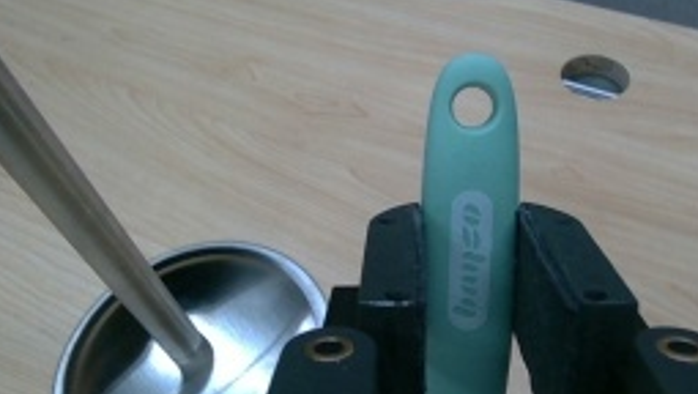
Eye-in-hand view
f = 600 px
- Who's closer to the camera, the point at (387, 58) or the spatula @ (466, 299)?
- the spatula @ (466, 299)
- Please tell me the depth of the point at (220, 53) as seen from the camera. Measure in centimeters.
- 49.6 cm
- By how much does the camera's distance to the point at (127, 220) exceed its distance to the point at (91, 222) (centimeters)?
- 17.9 cm
